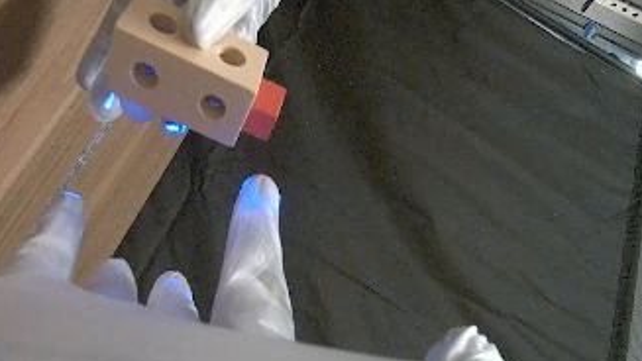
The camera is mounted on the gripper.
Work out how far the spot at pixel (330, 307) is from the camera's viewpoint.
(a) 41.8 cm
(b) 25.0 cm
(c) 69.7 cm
(c) 69.7 cm
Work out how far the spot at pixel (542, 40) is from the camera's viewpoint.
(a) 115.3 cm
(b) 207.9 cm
(a) 115.3 cm
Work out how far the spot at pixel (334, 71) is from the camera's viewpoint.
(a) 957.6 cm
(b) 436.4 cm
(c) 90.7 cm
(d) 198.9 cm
(c) 90.7 cm
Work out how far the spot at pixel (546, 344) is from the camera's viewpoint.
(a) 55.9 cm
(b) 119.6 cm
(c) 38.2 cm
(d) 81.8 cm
(d) 81.8 cm
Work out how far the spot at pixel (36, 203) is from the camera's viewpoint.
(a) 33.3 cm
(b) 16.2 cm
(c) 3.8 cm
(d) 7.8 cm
(a) 33.3 cm
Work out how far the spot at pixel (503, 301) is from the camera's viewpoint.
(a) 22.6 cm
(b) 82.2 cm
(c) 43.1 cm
(b) 82.2 cm
